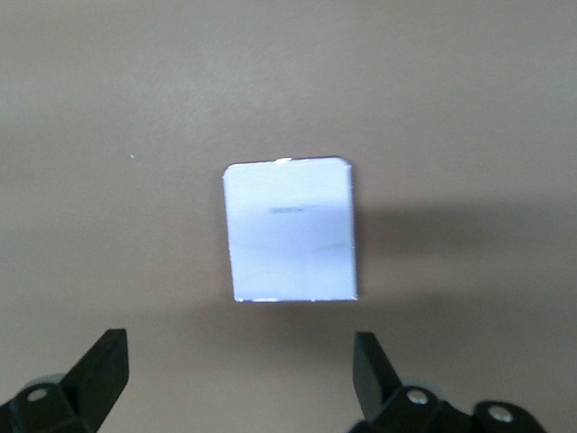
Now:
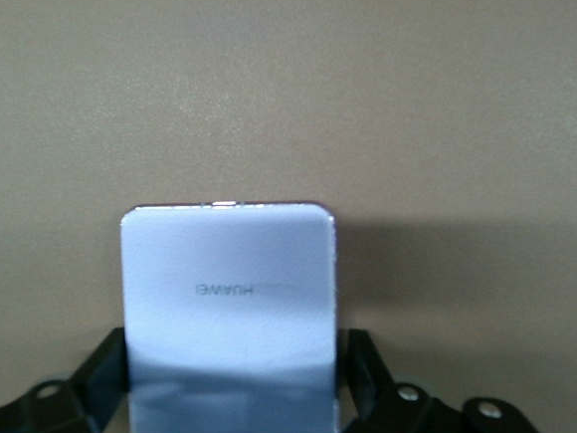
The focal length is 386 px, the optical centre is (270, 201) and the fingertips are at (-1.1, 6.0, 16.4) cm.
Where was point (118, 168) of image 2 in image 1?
[217, 143]
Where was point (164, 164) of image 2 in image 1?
[244, 139]
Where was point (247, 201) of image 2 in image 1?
[297, 158]
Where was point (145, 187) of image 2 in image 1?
[235, 153]
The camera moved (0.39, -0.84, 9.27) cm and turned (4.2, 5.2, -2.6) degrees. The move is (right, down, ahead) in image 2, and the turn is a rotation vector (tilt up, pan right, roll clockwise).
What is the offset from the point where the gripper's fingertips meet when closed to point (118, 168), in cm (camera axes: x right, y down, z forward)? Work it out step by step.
In image 1: (217, 143)
Lens distortion: small
Corrected for the turn = (217, 143) rotated by (-4.2, -5.2, 2.6) degrees = (183, 168)
Parallax in x = 183 - 118 = 65 px
Pixels from centre = 183 - 270 = -87 px
Depth = (focal length * move right - pixels from centre * move ahead) / parallax = (386 * 0.39 - (-87) * 9.27) / 65 = (150.54 - (-806.49)) / 65 = 957.03 / 65 = 14.7 cm
Right of the camera = (x - centre x) * depth / focal length = (118 - 270) * 14.7 / 386 = -5.8 cm
Down from the camera = (y - centre y) * depth / focal length = (168 - 201) * 14.7 / 386 = -1.3 cm
Offset = (right, down, depth) - fingertips = (-5.8, -1.3, 14.7) - (-1.1, 6.0, 16.4) = (-4.7, -7.3, -1.7) cm
Is that point where the fingertips would close? no
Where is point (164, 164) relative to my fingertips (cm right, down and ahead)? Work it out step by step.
In image 1: (244, 139)
Lens distortion: small
Corrected for the turn = (244, 139) rotated by (-4.2, -5.2, 2.6) degrees = (211, 165)
Parallax in x = 211 - 164 = 47 px
Pixels from centre = 211 - 270 = -59 px
Depth = (focal length * move right - pixels from centre * move ahead) / parallax = (386 * 0.39 - (-59) * 9.27) / 47 = (150.54 - (-546.93)) / 47 = 697.47 / 47 = 14.8 cm
Right of the camera = (x - centre x) * depth / focal length = (164 - 270) * 14.8 / 386 = -4.1 cm
Down from the camera = (y - centre y) * depth / focal length = (164 - 201) * 14.8 / 386 = -1.4 cm
Offset = (right, down, depth) - fingertips = (-4.1, -1.4, 14.8) - (-1.1, 6.0, 16.4) = (-3.0, -7.4, -1.6) cm
Is that point where the fingertips would close? no
